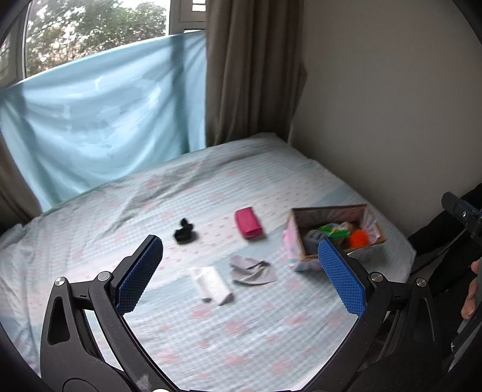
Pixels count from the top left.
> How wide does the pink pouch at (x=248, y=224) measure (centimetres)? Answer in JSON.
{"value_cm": 6.7}
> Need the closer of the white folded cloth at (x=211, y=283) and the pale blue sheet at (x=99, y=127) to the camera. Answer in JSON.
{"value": "white folded cloth"}
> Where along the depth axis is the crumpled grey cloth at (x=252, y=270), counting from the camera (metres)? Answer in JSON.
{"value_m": 0.493}
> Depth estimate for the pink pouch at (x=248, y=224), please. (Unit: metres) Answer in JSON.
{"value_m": 0.580}
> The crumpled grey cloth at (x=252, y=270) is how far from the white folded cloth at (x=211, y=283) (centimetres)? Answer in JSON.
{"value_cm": 12.3}
